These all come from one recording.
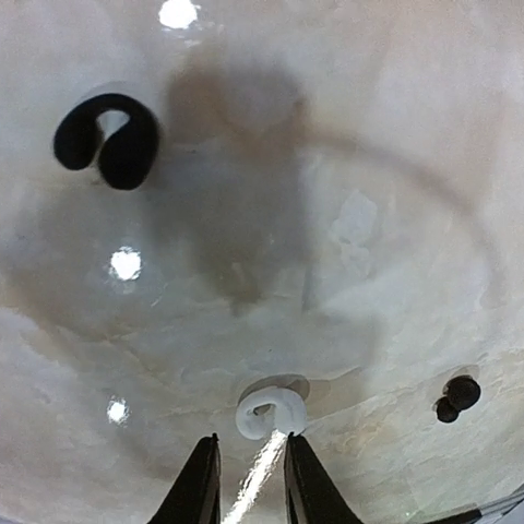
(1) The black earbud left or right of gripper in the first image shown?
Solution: Left
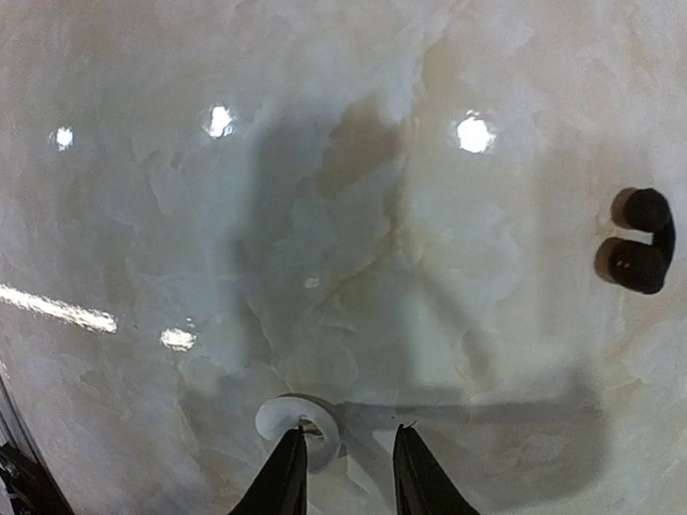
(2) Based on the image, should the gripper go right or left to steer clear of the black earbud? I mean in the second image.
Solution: Left
